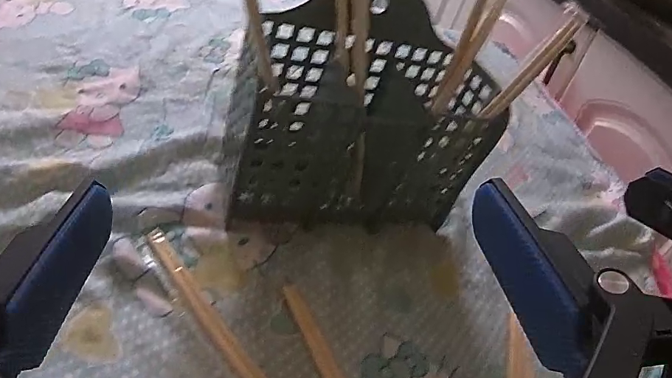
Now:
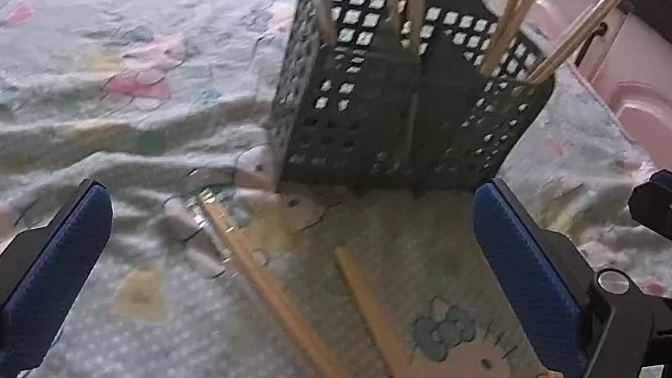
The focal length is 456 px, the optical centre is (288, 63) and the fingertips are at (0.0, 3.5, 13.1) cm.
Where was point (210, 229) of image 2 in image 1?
[159, 269]
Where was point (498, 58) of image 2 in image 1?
[453, 90]
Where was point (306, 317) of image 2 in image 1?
[253, 356]
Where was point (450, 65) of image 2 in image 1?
[400, 101]
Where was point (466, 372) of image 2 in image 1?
out of view
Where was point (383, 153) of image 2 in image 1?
[334, 190]
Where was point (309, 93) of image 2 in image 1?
[251, 135]
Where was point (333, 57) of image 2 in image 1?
[276, 99]
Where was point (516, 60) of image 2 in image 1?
[471, 93]
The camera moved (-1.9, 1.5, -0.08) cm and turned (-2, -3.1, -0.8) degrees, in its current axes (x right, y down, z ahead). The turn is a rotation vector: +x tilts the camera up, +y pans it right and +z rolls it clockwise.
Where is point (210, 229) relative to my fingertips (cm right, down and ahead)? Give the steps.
In image 1: (159, 269)
Lens distortion: too large to triangulate
Depth ≈ 24.4 cm
Right of the camera ≈ -4.4 cm
Down from the camera ≈ 9.4 cm
From the fingertips = (right, down, depth) - fingertips = (-4.4, 9.4, 24.4) - (0.0, 3.5, 13.1) = (-4.4, 5.9, 11.3) cm
Between the fingers? no
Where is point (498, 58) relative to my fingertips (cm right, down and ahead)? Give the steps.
In image 1: (453, 90)
Lens distortion: too large to triangulate
Depth ≈ 31.9 cm
Right of the camera ≈ 15.8 cm
Down from the camera ≈ -0.4 cm
From the fingertips = (right, down, depth) - fingertips = (15.8, -0.4, 31.9) - (0.0, 3.5, 13.1) = (15.8, -3.9, 18.8) cm
Between the fingers? no
